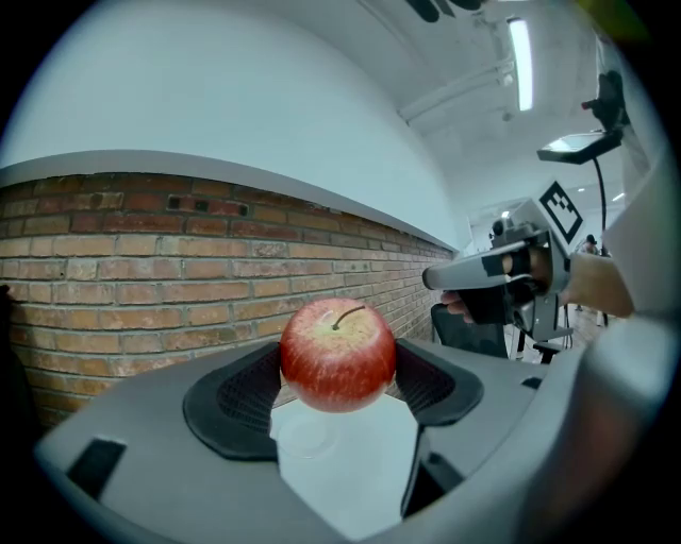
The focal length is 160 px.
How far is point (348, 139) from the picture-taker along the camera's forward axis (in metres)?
0.543

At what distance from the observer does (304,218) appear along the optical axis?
1.793ft

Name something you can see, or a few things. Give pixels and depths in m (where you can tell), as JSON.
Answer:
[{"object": "plate", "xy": [305, 437]}, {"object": "apple", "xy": [337, 354], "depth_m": 0.070}]

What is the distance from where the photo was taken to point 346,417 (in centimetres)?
36.7

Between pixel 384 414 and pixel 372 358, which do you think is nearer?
pixel 372 358

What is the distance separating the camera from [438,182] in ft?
5.772

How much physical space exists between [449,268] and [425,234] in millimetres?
1116

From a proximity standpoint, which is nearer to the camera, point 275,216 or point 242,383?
point 242,383

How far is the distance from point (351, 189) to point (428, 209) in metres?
0.951

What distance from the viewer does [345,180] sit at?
50.2cm

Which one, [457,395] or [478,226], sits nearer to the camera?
[457,395]

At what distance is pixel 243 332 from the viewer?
14.91 inches

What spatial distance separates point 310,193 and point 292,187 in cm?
6.5

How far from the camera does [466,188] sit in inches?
87.91

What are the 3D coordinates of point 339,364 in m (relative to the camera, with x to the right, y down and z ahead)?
(0.000, 0.044, 0.068)

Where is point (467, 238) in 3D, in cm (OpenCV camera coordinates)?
(209.4, -51.1, 219.9)

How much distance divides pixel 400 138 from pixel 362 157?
79.5 centimetres

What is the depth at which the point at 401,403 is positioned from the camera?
0.388 metres
